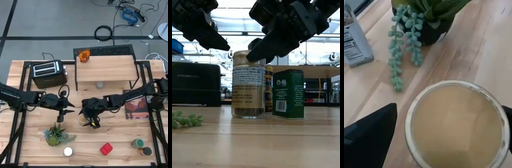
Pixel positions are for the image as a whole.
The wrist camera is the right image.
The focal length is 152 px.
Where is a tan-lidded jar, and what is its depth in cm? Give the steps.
Location: (456, 123)
Opposite edges: (404, 124), (508, 124)
Size in pixels = 508 - 404 = 104 px
Physical size: about 5.8 cm
Distance = focal length * physical size / size in pixels = 152 * 5.8 / 104 = 8.5 cm
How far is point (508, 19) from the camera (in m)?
0.300
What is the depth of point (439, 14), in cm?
20.1
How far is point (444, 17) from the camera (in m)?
0.204
